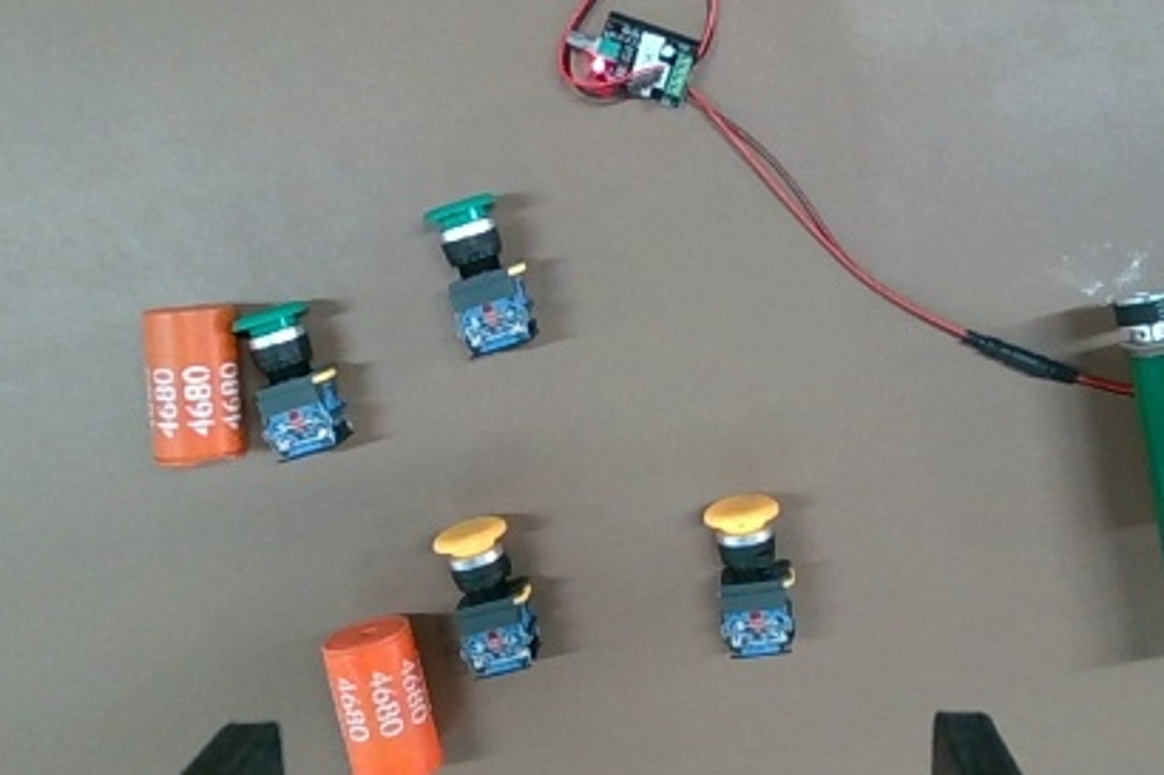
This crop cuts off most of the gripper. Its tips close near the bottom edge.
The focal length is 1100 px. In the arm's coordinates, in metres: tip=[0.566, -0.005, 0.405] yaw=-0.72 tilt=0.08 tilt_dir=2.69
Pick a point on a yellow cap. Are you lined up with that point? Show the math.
Yellow cap: at (736, 515)
Spot straight below the gripper: (724, 360)
Gap right in the image ≈ 0.006 m
Gap up in the image ≈ -0.075 m
Image right, in the arm's axes = (cos(yaw), sin(yaw)) = (cos(-0.72), sin(-0.72)) = (0.752, -0.659)
Image up, in the arm's axes = (-sin(yaw), cos(yaw)) = (0.659, 0.752)
Move = gap right * image right + gap up * image up = 0.006 * (0.752, -0.659) + (-0.075) * (0.659, 0.752) = (-0.045, -0.060) m
Target = tip + move = (0.566, -0.005) + (-0.045, -0.060) = (0.521, -0.065) m
Distance to move = sqrt((-0.045)^2 + (-0.060)^2) = 0.075 m
Lined up (within 0.02 m)? 0.075 >= 0.02, so no
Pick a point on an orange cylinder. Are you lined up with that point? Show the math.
Orange cylinder: at (370, 657)
Spot straight below the gripper: (724, 360)
Gap right in the image ≈ -0.180 m
Gap up in the image ≈ -0.145 m
Image right, in the arm's axes = (cos(yaw), sin(yaw)) = (cos(-0.72), sin(-0.72)) = (0.752, -0.659)
Image up, in the arm's axes = (-sin(yaw), cos(yaw)) = (0.659, 0.752)
Move = gap right * image right + gap up * image up = -0.180 * (0.752, -0.659) + (-0.145) * (0.659, 0.752) = (-0.231, 0.010) m
Target = tip + move = (0.566, -0.005) + (-0.231, 0.010) = (0.335, 0.005) m
Distance to move = sqrt((-0.231)^2 + 0.010^2) = 0.231 m
Lined up (within 0.02 m)? 0.231 >= 0.02, so no
